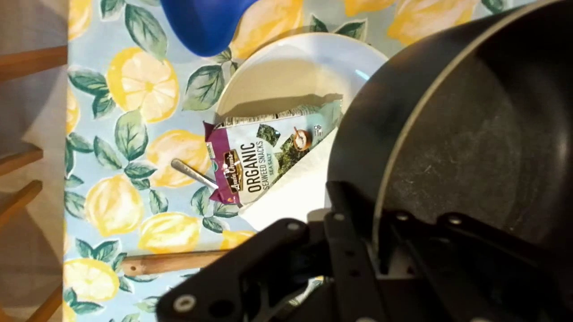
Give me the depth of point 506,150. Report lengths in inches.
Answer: 8.8 in
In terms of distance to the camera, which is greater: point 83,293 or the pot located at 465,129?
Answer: point 83,293
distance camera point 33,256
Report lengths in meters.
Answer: 1.359 m
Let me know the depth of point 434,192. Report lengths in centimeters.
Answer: 22.4 cm
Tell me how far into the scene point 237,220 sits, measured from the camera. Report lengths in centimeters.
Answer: 41.7 cm
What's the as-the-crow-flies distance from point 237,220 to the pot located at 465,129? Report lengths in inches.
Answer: 11.3 in
